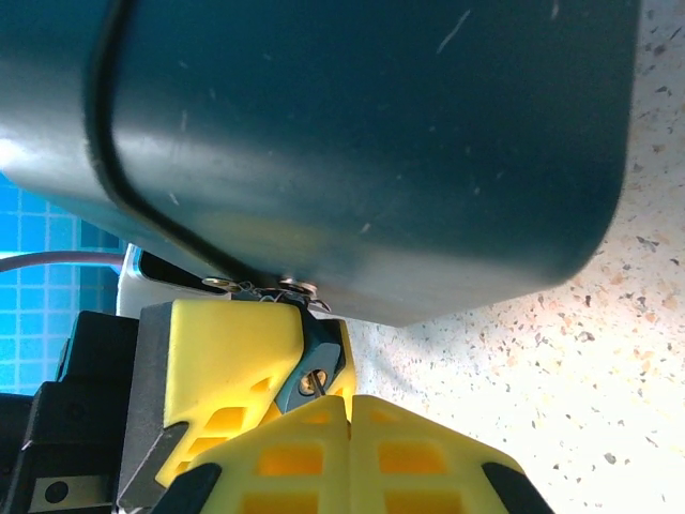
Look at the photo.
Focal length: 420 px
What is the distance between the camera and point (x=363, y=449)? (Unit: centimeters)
about 7 centimeters
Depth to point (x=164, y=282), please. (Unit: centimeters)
about 17 centimeters
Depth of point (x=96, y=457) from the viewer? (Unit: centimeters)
about 14 centimeters
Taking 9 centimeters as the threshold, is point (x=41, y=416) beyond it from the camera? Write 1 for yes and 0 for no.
1
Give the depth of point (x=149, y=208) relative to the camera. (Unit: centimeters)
about 7 centimeters
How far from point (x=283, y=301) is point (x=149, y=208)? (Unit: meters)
about 0.05 meters
